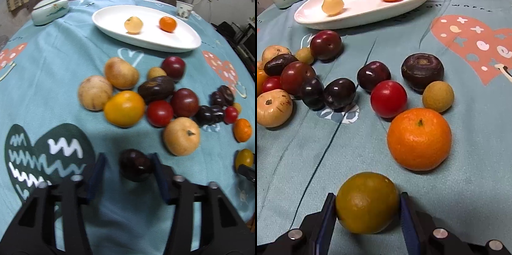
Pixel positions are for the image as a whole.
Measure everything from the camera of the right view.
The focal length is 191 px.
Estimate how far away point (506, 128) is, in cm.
13.0
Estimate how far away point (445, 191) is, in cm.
12.4
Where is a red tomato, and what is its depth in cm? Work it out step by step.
Position in the image: (388, 99)
Endpoints: (373, 110), (403, 88)
Size in the image = sqrt((403 - 373)^2 + (110 - 88)^2) = 37 px
Actual size: about 3.0 cm
Distance from the camera = focal length * actual size / size in the image = 191 * 3.0 / 37 = 15.5 cm
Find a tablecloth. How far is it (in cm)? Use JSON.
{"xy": [510, 140], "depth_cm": 12.5}
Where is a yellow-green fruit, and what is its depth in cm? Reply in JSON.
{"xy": [367, 201], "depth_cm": 9.9}
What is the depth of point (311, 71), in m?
0.187
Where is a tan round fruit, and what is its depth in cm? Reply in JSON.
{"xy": [438, 96], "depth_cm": 13.8}
